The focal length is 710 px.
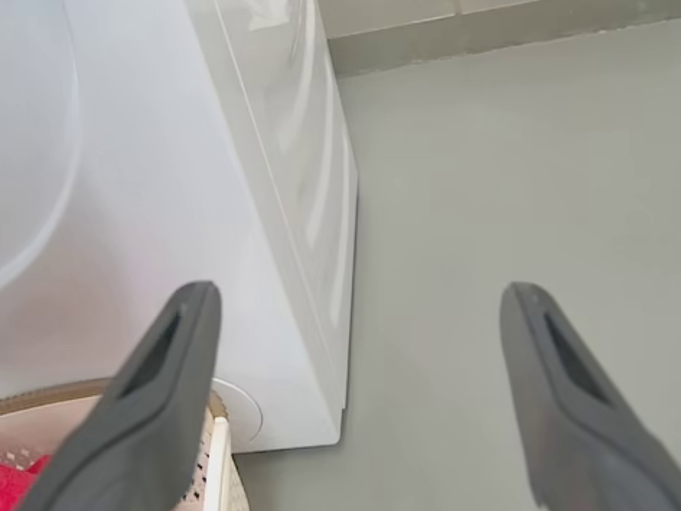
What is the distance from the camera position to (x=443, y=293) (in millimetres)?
797

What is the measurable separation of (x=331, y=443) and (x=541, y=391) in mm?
596

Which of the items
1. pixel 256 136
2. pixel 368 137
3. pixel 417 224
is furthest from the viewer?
pixel 368 137

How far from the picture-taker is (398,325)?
30.46 inches

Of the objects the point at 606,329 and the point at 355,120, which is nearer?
the point at 606,329

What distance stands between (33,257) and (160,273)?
3.62 inches

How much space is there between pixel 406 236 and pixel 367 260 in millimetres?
64

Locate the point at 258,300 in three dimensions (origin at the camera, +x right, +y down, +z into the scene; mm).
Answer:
(-62, 34, 527)

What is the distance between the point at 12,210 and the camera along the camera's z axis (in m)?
0.505

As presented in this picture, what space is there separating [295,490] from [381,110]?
726 mm

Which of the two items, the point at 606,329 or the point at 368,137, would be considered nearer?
the point at 606,329

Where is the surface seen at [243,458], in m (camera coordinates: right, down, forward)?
(-0.094, 0.193, 0.673)

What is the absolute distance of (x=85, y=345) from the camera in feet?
1.844

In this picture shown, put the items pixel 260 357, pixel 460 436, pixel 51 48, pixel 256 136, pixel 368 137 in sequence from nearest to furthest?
1. pixel 51 48
2. pixel 256 136
3. pixel 260 357
4. pixel 460 436
5. pixel 368 137

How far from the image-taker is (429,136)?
3.550 ft

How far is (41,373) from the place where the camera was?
0.583 meters

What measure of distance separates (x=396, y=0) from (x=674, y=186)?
0.684 meters

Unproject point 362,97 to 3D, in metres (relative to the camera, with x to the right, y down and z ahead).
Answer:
(0.037, -0.280, 1.243)

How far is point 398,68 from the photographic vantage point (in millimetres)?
1310

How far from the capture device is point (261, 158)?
504 millimetres

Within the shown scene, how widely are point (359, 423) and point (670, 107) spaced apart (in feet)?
2.207

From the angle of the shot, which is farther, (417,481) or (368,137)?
(368,137)

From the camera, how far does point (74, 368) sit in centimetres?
58.0
